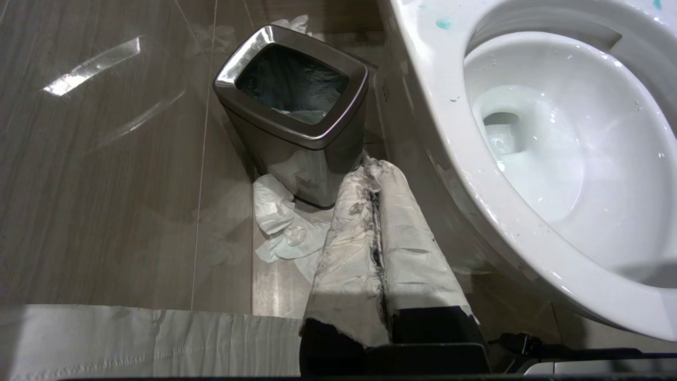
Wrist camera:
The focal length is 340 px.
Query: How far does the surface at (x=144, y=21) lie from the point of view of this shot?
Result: 38.3 cm
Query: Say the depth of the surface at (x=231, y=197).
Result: 63.6 cm
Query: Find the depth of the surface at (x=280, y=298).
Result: 69.7 cm
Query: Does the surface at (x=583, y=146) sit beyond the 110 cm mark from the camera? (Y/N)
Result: N
